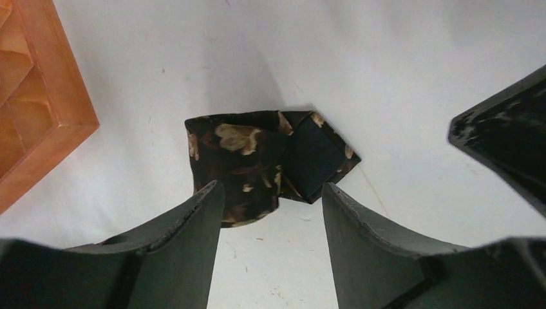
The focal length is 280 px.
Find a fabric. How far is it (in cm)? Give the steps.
Pixel: (273, 152)
Edges: (193, 175), (352, 149)
Apparent size = √((352 − 193)² + (175 − 149)²) = 161 px
True size ≈ 12.5 cm
Depth = focal length × true size ÷ apparent size = 280 × 12.5 ÷ 161 = 21.7 cm
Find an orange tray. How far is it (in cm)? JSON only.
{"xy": [31, 75], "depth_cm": 34.5}
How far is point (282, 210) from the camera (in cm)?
26.0
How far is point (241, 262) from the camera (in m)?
0.283
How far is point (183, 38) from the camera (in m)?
0.296
